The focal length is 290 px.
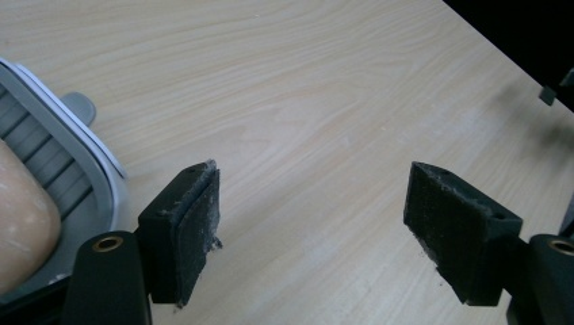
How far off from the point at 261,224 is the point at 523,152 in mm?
339

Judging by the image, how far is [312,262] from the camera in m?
0.196

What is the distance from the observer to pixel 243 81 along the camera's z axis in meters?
0.256

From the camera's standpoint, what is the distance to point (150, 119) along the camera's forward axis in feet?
0.686

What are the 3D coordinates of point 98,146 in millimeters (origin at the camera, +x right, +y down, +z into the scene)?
(-82, -7, 127)

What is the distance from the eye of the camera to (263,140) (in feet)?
0.763

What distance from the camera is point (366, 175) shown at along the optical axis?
25.0cm

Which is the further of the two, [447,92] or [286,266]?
[447,92]

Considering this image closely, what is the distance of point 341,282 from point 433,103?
9.62 inches

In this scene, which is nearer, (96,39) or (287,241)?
(287,241)

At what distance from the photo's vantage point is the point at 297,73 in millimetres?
285

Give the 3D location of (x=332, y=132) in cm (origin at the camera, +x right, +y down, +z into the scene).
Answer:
(4.2, -2.7, 26.2)

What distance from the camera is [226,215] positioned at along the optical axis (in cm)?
19.2

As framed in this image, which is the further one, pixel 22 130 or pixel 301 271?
pixel 301 271

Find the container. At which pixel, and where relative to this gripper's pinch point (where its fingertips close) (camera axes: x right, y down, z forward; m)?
(95,163), offset (-0.089, -0.006, 0.007)

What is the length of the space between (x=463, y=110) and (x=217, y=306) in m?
0.346

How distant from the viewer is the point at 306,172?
9.10 inches

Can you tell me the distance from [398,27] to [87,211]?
0.421 metres
